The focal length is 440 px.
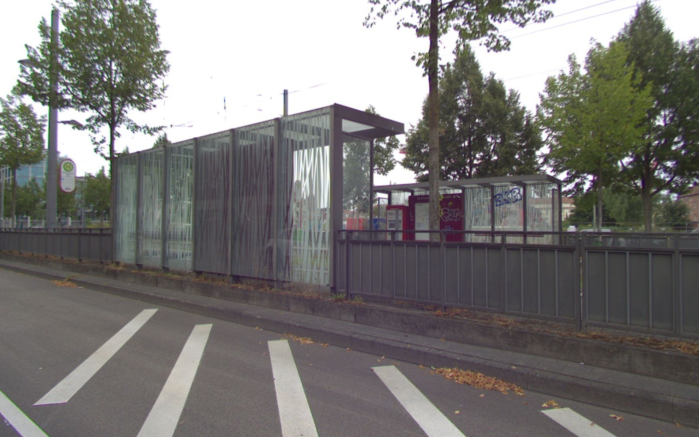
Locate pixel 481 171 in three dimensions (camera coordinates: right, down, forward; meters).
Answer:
(8.64, -3.01, 29.39)

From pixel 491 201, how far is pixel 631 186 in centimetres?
1200

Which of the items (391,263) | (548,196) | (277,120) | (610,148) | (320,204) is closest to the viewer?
(391,263)

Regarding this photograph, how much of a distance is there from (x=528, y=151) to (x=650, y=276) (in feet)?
89.5

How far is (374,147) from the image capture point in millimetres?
6930

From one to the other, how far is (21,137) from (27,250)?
5168 millimetres

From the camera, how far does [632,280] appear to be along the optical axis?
13.2ft

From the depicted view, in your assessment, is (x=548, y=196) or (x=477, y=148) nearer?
(x=548, y=196)

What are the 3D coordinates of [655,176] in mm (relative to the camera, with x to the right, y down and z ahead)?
(15977, -2144, 23784)

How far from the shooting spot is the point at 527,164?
87.6 ft

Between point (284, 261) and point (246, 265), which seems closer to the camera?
point (284, 261)

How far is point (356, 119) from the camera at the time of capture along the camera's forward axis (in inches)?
262

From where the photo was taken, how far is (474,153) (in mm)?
32739

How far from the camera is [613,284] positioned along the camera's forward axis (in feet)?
13.5

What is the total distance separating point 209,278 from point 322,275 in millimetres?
2994

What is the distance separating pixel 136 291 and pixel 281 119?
15.1 ft

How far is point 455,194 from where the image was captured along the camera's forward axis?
714 inches

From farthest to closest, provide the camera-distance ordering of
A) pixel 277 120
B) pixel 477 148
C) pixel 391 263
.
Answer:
pixel 477 148, pixel 277 120, pixel 391 263

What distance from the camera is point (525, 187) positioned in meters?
16.7

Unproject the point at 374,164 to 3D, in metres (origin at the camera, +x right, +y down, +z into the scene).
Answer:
(0.38, -0.82, 6.92)

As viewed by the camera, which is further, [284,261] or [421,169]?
[421,169]

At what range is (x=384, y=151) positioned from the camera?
65.7 ft

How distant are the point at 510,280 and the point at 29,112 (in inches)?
803
